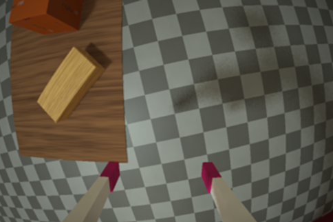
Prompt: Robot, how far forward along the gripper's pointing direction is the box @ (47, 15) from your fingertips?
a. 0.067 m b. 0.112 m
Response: a

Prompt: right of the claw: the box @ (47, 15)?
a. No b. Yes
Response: a

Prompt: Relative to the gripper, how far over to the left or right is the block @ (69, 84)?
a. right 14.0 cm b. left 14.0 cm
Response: b

